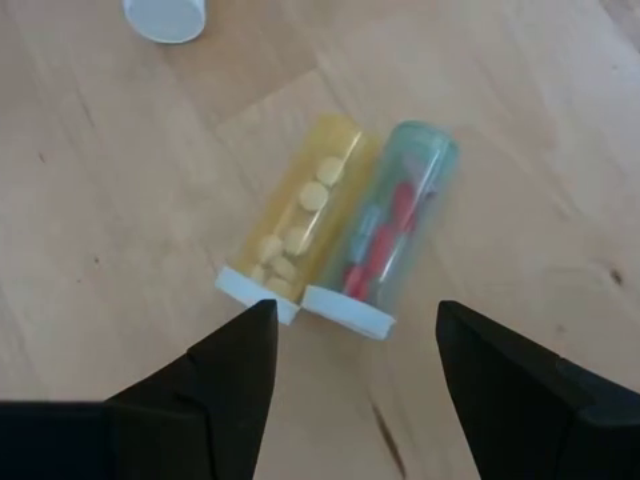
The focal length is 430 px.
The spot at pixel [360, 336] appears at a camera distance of 14.4 cm.
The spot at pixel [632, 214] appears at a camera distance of 14.5 cm.
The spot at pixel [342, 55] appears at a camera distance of 16.4 cm.
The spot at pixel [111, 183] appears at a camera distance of 16.1 cm.
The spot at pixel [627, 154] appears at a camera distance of 14.9 cm.
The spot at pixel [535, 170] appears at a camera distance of 15.0 cm.
